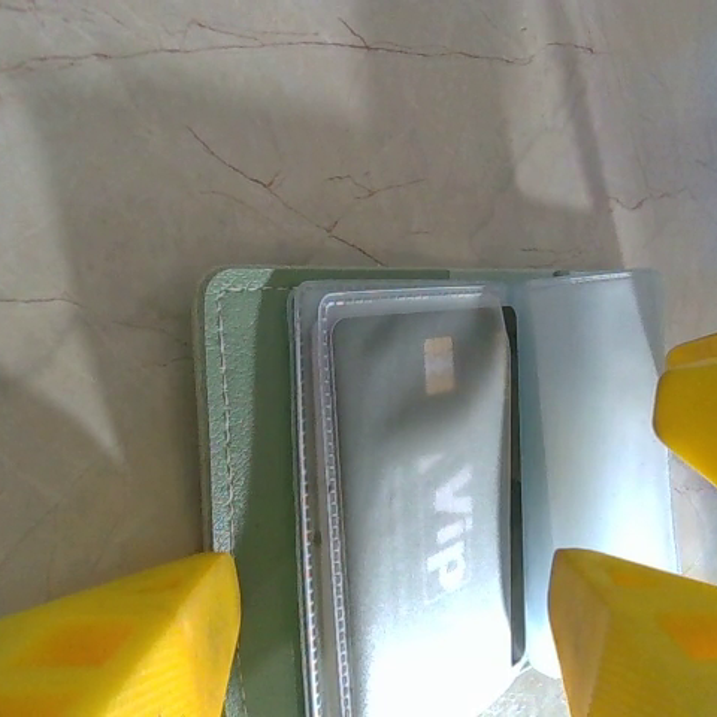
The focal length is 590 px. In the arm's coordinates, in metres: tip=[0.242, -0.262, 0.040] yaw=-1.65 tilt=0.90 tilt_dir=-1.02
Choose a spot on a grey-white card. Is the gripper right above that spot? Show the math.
Grey-white card: pixel (418, 448)
Where the gripper would land: (344, 566)
Offset right in the image ≈ 0.018 m
Offset up in the image ≈ 0.018 m
Image right, in the arm's axes = (cos(yaw), sin(yaw)) = (cos(-1.65), sin(-1.65)) = (-0.079, -0.997)
Image up, in the arm's axes = (-sin(yaw), cos(yaw)) = (0.997, -0.079)
Move = offset right · image right + offset up · image up = 0.018 · (-0.079, -0.997) + 0.018 · (0.997, -0.079) = (0.017, -0.019) m
Goal = tip + move = (0.242, -0.262) + (0.017, -0.019) = (0.259, -0.281) m
Distance to move = √(0.017² + (-0.019)²) = 0.025 m
Lined up (within 0.02 m)? 0.025 ≥ 0.02, so no
